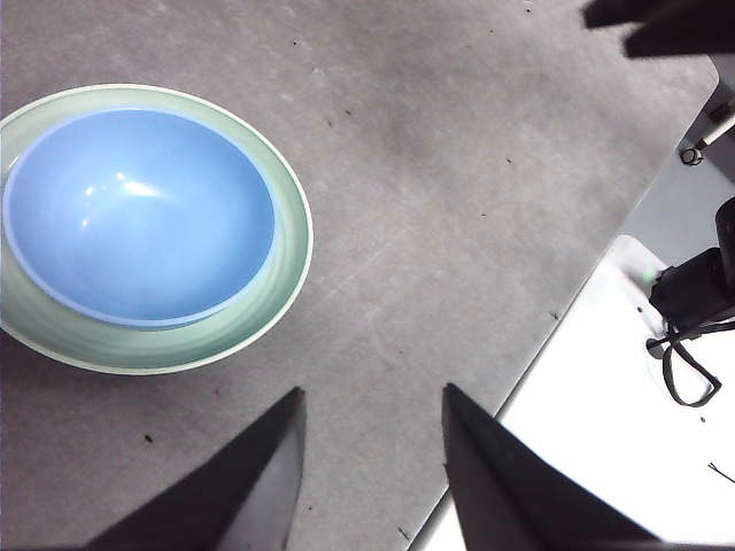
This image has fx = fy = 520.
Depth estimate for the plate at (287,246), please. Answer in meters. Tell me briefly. From the lens, the plate at (287,246) is about 0.343m away.
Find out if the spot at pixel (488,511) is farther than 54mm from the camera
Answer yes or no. yes
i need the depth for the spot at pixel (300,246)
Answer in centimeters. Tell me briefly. The camera is separated from the spot at pixel (300,246) by 34.2cm.
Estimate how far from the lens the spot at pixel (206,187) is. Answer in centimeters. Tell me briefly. Measured from the camera, the spot at pixel (206,187) is 34.8cm away.
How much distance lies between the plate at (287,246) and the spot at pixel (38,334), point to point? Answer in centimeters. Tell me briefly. distance from the plate at (287,246) to the spot at pixel (38,334) is roughly 14.5cm
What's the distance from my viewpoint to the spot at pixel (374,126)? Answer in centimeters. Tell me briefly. Seen from the camera, the spot at pixel (374,126) lies at a depth of 45.5cm.
